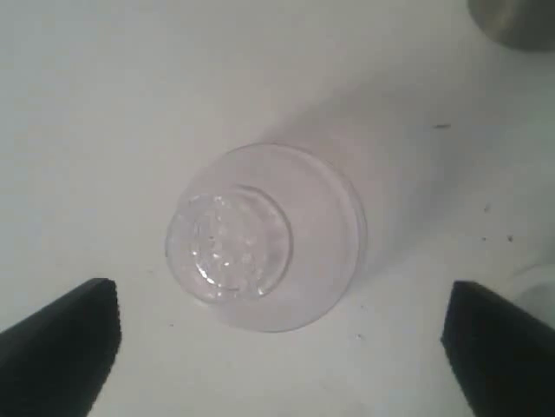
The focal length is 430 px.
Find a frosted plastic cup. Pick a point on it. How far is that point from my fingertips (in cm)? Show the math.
Where the fingertips would meet: pixel (281, 303), depth ≈ 12.0 cm
Frosted plastic cup: pixel (266, 239), depth ≈ 21.6 cm
Ahead = object depth - fingertip depth = 21.6 - 12.0 = 9.6 cm
Right of the fingertips ≈ -0.6 cm
Down from the fingertips ≈ -0.7 cm
Distance = sqrt(ahead^2 + right^2 + down^2) = sqrt(9.6^2 + (-0.6)^2 + (-0.7)^2) = 9.6 cm
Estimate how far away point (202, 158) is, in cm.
23.5
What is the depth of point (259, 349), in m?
0.217
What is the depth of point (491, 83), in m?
0.195
